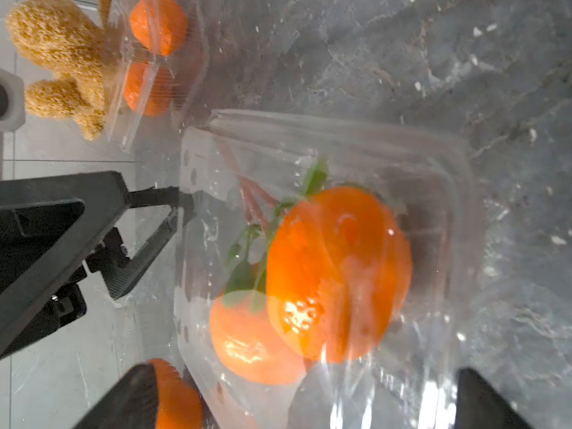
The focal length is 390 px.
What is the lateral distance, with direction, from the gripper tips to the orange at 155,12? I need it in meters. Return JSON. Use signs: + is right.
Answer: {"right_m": -0.150}
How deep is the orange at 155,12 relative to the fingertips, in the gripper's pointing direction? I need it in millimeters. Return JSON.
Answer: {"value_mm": 334}
